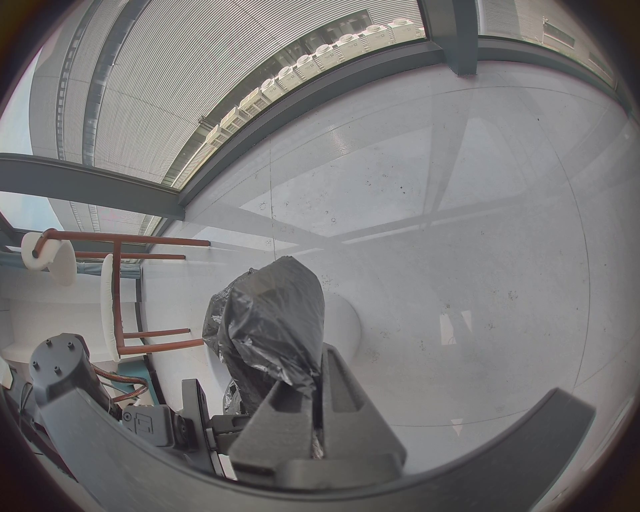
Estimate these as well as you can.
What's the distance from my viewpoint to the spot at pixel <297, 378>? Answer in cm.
5.9 cm, roughly.
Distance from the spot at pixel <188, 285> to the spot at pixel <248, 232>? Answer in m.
The distance is about 0.608 m.
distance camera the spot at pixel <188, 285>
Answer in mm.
Looks like 820 mm.
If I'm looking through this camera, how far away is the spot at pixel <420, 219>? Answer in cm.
Depth: 31.3 cm.
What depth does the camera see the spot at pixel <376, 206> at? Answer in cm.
35.9 cm, roughly.
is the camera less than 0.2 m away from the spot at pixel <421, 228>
no
